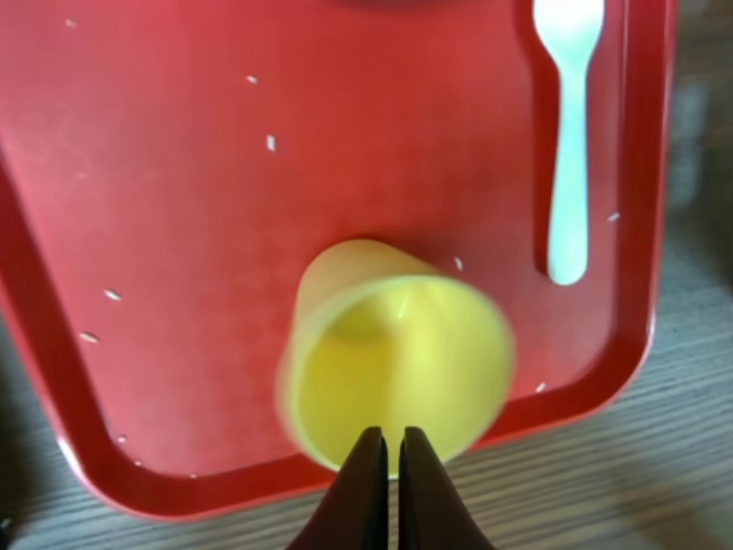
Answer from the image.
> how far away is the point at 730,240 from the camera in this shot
About 27.0 centimetres.
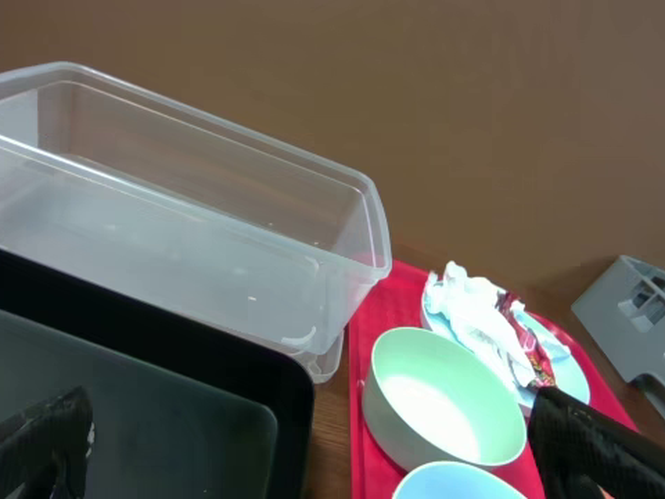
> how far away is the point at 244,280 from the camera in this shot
About 31.4 centimetres.
